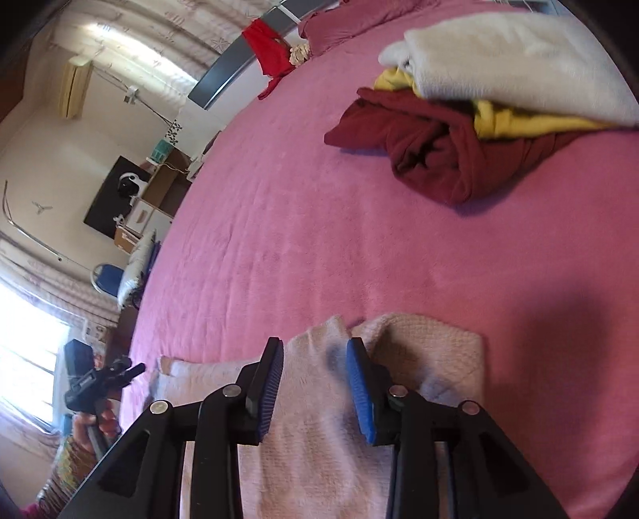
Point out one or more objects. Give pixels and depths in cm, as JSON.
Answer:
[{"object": "sweater", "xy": [320, 447], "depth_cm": 10.9}, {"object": "bed", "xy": [304, 224], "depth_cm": 23.0}]

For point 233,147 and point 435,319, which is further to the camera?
point 233,147

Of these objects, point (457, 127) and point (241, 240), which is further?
point (241, 240)

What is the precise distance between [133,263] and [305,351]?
5.088 feet

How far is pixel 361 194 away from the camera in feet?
0.637

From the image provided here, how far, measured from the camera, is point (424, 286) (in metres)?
0.129

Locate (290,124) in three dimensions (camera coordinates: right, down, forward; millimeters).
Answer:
(-46, -304, 416)

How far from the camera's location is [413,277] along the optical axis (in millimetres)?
136

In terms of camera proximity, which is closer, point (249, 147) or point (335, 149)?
point (335, 149)

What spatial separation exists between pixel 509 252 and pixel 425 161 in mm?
82

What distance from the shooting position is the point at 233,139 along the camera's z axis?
83.8cm

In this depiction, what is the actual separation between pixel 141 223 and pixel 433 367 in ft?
6.967

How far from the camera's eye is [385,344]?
4.68 inches

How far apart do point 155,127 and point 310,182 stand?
2.289m

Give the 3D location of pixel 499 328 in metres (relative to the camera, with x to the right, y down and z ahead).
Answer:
(0.089, 0.025, 0.092)

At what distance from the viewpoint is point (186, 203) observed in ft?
2.913

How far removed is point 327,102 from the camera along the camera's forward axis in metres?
0.353

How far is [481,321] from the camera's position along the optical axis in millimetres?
99
